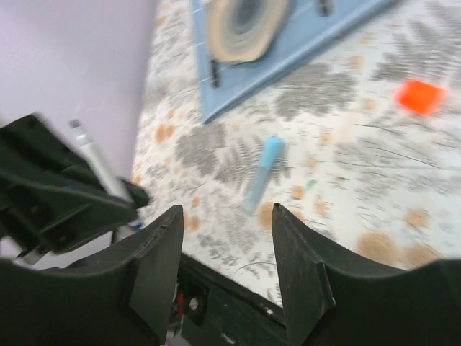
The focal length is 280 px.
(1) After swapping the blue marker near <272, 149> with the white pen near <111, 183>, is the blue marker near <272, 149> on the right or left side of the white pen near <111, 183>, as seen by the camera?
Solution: Left.
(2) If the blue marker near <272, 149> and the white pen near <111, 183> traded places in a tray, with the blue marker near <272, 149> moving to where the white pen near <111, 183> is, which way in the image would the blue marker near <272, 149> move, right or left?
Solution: Left.
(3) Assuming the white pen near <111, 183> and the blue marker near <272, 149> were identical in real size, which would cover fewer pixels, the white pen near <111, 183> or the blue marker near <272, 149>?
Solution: The blue marker.
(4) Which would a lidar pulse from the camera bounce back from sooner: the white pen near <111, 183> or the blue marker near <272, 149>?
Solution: The white pen.
